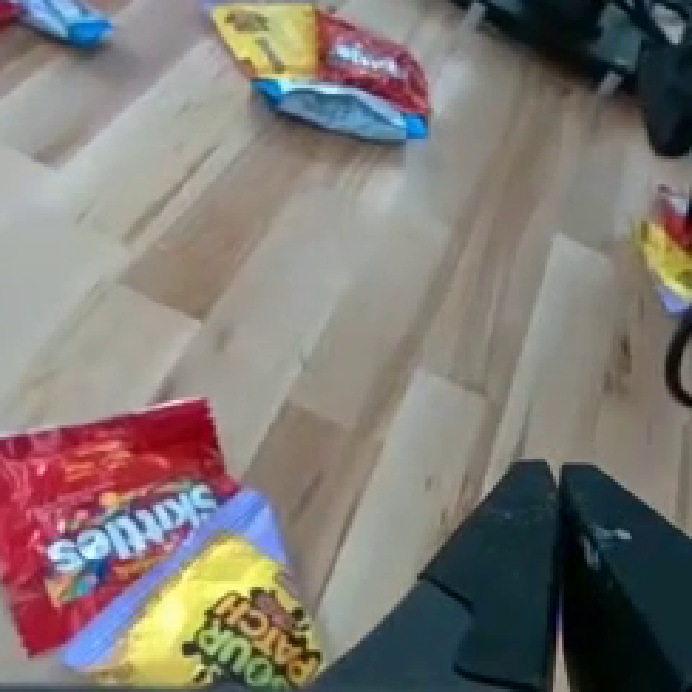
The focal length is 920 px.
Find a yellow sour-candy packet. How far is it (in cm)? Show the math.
Position in the image: (262, 18)
Edge pixels: (219, 34), (316, 34)
Apparent size = 316 - 219 = 97 px
Actual size ~ 5.5 cm
Depth = focal length * actual size / apparent size = 920 * 5.5 / 97 = 52.2 cm
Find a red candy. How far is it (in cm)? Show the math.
Position in the image: (370, 63)
Edge pixels: (322, 45), (425, 83)
Apparent size = sqrt((425 - 322)**2 + (83 - 45)**2) = 110 px
Actual size ~ 6.5 cm
Depth = focal length * actual size / apparent size = 920 * 6.5 / 110 = 54.4 cm
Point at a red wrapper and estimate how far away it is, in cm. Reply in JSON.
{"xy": [92, 494], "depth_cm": 30.1}
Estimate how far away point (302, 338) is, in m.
0.393
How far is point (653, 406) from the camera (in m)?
0.455
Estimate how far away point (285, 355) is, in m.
0.384
